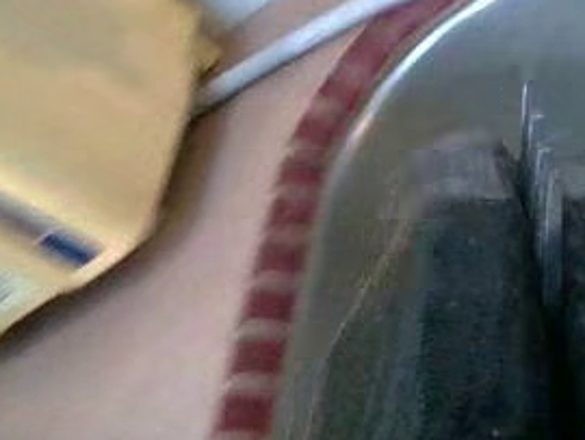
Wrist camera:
Q: How far away does the spot at x=33, y=330 sit from the point where this was shot?
A: Approximately 17.2 in.
Q: Along the optical axis, what's the offset from the spot at x=449, y=191 to the spot at x=139, y=306?
A: Just about 11.4 in.
Q: Now determine: the spot at x=183, y=180 or the spot at x=146, y=406, which is farther from the camera?
A: the spot at x=183, y=180
Q: Checking: how far is the spot at x=146, y=406 from the spot at x=33, y=330?
A: Around 5.1 in, point to point.
